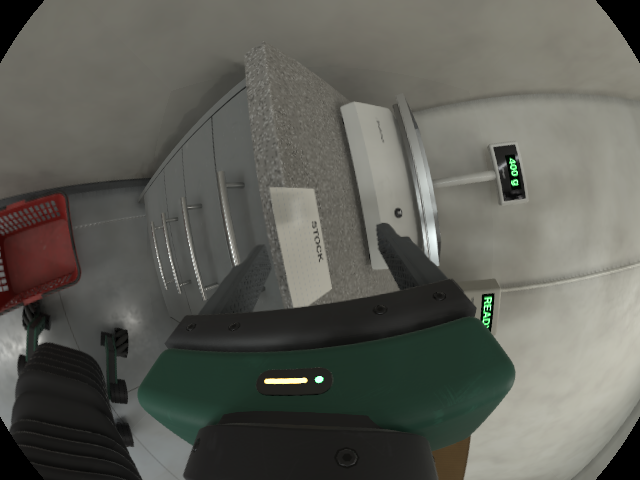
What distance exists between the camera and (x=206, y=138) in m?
0.35

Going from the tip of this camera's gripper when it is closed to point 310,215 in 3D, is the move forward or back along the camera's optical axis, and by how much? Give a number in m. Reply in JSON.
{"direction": "forward", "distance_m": 0.067}

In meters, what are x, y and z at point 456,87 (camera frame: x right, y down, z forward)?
(0.405, -0.453, 0.454)

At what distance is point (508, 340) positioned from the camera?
573 mm

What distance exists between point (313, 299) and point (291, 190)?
0.12 meters

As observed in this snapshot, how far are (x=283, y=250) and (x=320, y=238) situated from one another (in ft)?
0.22

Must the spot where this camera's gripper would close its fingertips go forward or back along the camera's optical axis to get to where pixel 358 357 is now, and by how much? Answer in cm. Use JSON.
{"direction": "back", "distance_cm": 13.6}

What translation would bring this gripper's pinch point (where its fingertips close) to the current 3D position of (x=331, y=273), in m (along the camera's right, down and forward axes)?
(0.013, 0.037, 0.093)

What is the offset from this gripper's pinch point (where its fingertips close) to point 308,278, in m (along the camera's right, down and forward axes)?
(-0.014, 0.036, 0.051)

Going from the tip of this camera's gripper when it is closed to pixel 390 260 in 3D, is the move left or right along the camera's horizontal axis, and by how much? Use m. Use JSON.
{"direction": "right", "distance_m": 0.045}

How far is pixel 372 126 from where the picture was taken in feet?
1.13

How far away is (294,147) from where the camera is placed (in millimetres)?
240

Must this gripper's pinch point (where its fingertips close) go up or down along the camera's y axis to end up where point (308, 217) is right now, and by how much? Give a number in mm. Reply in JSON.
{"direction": "up", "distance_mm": 32}

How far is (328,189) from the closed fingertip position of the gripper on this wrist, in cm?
13.3

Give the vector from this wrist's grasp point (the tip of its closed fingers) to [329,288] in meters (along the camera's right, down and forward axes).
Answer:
(0.010, 0.054, 0.084)

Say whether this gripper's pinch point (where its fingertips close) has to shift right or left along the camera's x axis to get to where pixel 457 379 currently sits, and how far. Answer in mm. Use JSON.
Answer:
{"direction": "right", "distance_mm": 29}

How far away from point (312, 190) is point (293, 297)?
5.03 inches

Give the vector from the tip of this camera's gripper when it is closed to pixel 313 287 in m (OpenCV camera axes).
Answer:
(-0.009, 0.047, 0.056)

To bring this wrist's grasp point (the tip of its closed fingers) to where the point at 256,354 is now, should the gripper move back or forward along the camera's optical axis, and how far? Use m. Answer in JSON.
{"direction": "back", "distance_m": 0.129}

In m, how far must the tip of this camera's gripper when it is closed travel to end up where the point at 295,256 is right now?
0.05
